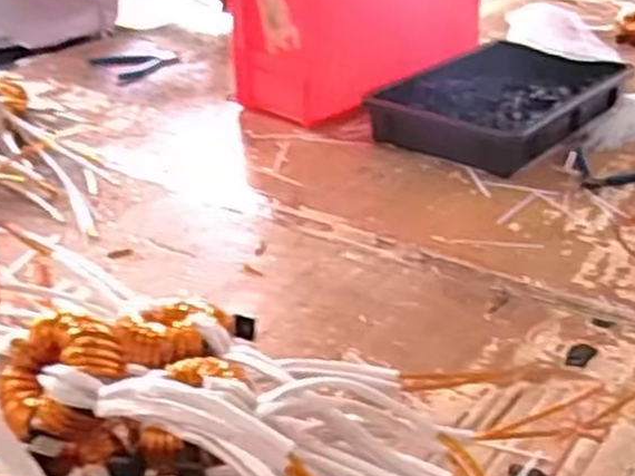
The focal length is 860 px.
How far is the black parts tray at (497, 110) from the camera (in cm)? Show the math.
Edges: (364, 107), (629, 69)
Real size ≈ 37.9 cm
Apparent size = √((629 - 364)² + (107 - 69)²) = 268 px
Depth = focal length · real size / apparent size = 860 · 37.9 / 268 = 121.6 cm
